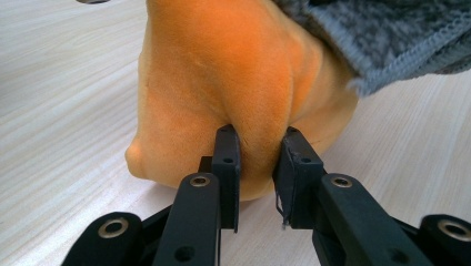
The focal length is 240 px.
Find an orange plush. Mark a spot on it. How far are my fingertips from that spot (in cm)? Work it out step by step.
Where the fingertips would meet: at (256, 149), depth: about 11.4 cm
Orange plush: at (238, 69), depth: about 7.9 cm
Ahead = object depth - fingertip depth = 7.9 - 11.4 = -3.5 cm
Right of the fingertips: about -0.9 cm
Down from the fingertips: about -2.8 cm
Total distance = sqrt(ahead^2 + right^2 + down^2) = sqrt((-3.5)^2 + (-0.9)^2 + (-2.8)^2) = 4.6 cm
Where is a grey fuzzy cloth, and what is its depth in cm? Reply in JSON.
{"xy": [401, 39], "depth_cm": 8.9}
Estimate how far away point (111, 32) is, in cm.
25.6
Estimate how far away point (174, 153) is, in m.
0.10
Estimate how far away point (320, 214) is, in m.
0.07
